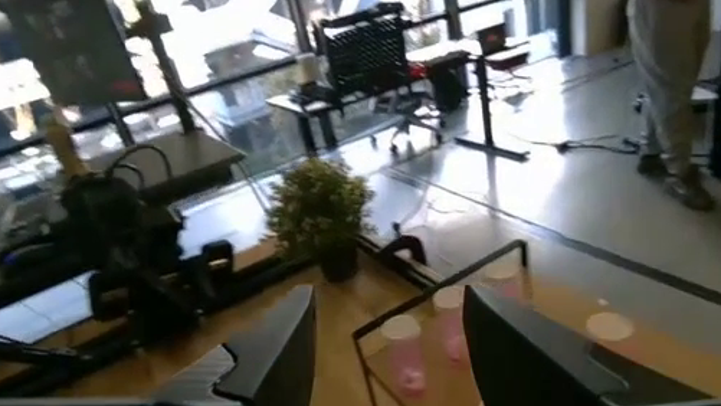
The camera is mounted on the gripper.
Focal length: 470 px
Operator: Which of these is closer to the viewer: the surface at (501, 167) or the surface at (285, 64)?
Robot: The surface at (501, 167) is in front.
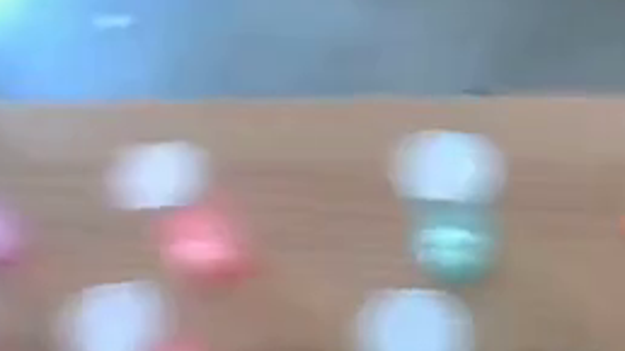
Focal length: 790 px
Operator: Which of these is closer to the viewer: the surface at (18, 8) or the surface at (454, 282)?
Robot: The surface at (454, 282) is in front.
